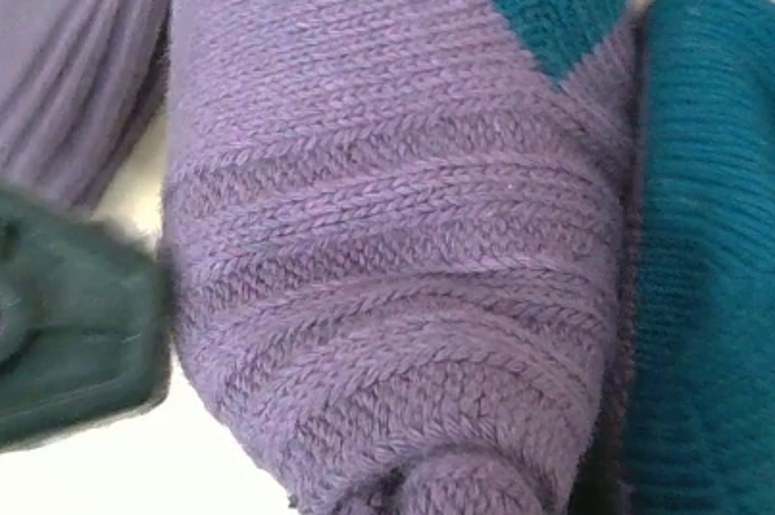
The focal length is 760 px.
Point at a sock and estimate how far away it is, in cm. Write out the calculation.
Position in the image: (400, 102)
Endpoints: (166, 188), (621, 242)
Size in pixels = √((621 - 166)² + (242 - 188)²) = 458 px
Physical size ≈ 5.1 cm
Distance = focal length · physical size / size in pixels = 760 · 5.1 / 458 = 8.5 cm
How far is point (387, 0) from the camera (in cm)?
8.0
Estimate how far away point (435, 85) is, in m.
0.080
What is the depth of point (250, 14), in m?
0.082
